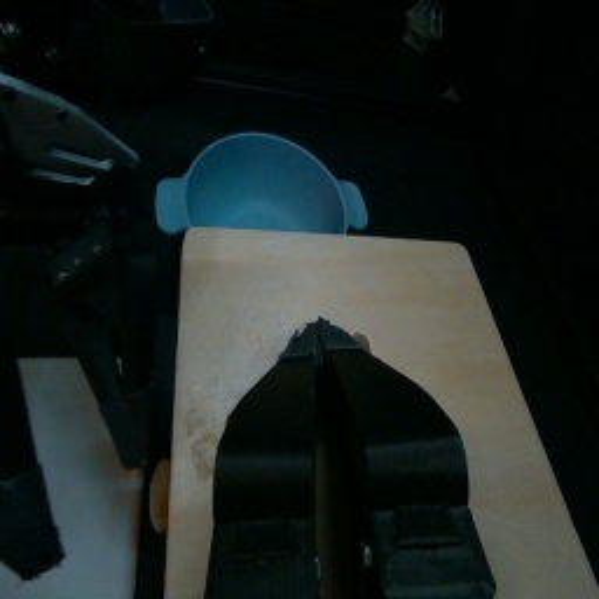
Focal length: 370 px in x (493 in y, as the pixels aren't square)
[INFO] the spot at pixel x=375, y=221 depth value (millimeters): 414
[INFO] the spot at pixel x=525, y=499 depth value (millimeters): 140
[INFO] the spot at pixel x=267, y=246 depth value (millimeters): 169
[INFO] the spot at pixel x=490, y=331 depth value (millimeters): 175
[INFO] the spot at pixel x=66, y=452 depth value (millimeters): 214
